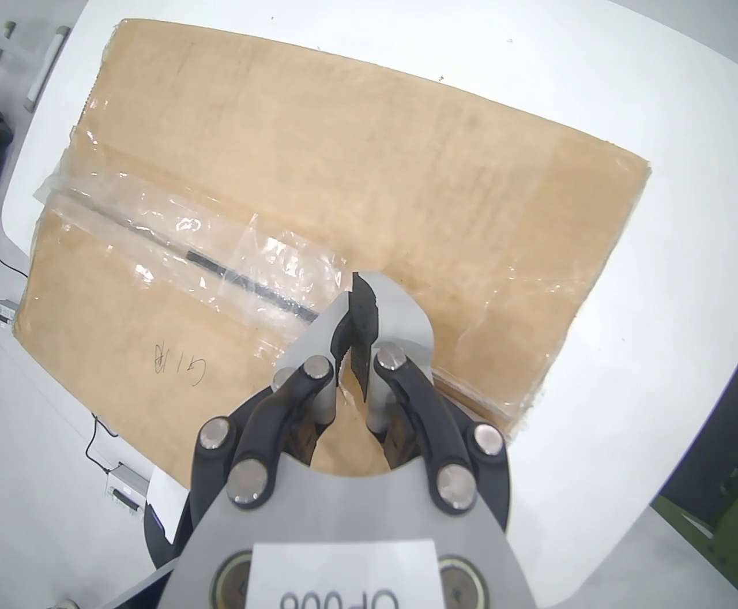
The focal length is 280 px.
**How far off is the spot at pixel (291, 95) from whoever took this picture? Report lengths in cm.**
13.1 cm

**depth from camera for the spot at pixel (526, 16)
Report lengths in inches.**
9.9 in

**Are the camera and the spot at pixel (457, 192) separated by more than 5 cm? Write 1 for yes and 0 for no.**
1

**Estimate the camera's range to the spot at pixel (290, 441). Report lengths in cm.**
7.2 cm

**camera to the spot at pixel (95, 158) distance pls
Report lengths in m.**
0.160 m

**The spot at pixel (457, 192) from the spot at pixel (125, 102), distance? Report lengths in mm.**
199 mm

